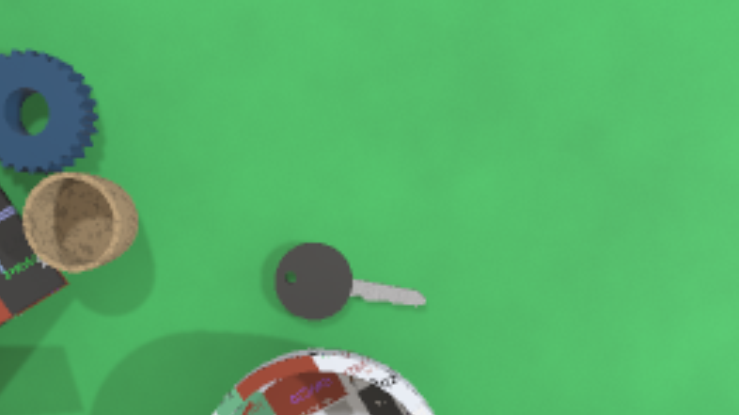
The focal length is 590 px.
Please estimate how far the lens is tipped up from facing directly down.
about 2°
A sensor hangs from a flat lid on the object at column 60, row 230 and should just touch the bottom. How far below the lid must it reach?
about 1.3 centimetres
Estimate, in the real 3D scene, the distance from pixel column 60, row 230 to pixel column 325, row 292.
about 9.0 centimetres
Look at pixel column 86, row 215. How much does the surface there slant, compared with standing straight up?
about 90°
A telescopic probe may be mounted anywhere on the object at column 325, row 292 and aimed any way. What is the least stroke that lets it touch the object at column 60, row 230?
about 4.8 centimetres
